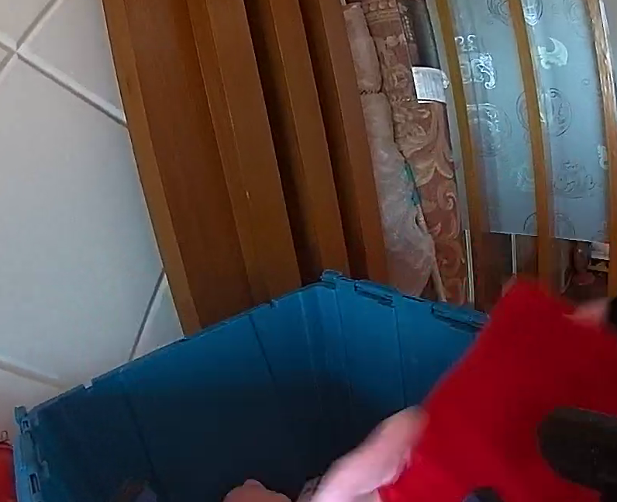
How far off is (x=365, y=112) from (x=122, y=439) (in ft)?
2.795

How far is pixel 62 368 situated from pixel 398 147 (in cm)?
86.9

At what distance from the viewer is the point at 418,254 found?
1.030 m

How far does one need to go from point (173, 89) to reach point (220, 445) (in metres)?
0.513

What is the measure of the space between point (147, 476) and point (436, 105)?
1042 mm

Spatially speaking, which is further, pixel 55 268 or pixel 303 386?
pixel 55 268

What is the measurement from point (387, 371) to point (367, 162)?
22.74 inches

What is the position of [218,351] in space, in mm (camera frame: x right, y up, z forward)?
(-101, -111, 524)

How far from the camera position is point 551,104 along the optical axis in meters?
1.156

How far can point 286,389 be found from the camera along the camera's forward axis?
0.571 meters

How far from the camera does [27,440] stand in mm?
335

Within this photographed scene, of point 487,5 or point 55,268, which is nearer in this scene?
point 55,268

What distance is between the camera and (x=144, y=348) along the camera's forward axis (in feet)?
2.527

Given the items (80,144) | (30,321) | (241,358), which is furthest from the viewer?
(80,144)

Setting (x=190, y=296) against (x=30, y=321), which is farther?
(x=190, y=296)

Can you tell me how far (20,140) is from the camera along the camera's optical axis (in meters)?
0.603

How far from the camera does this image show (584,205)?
1.181 m

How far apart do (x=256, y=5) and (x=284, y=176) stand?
1.062 ft

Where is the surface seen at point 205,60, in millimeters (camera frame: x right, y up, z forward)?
(-157, 308, 705)

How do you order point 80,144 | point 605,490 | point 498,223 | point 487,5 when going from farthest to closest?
point 498,223, point 487,5, point 80,144, point 605,490

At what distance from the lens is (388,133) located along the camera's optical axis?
43.36 inches

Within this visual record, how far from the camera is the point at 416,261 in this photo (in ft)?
3.390

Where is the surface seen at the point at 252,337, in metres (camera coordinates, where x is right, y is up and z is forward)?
(-0.065, -0.099, 0.546)
